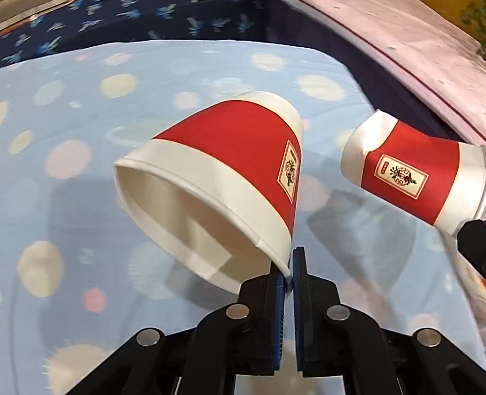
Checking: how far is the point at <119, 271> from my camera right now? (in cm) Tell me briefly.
The camera is separated from the point at <119, 271> by 19.5cm.
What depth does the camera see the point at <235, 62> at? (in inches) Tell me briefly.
Measured from the camera, the point at <235, 62> is 13.9in away.
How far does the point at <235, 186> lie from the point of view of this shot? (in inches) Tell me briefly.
From where the picture was taken, the point at <235, 186> is about 3.7in away.
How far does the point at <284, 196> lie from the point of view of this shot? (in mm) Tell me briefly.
The depth of the point at <284, 196> is 110mm.
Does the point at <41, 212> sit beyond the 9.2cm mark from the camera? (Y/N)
Y.
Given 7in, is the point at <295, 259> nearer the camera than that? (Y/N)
Y.
